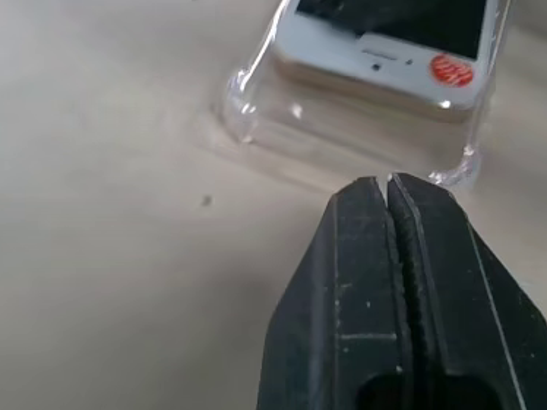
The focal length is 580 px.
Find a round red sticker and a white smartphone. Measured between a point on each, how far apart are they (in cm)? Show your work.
Round red sticker: pixel (449, 72), depth ≈ 13.9 cm
White smartphone: pixel (413, 54), depth ≈ 14.1 cm
Gap in the image plane ≈ 1.0 cm
Depth gap = 14.1 − 13.9 = 0.2 cm
Straight-line distance = √(gap in the image plane² + depth gap²) = √(1.0² + 0.2²) = 1.0 cm
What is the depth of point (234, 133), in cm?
13.3
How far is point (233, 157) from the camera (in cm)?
12.9
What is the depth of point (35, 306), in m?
0.10
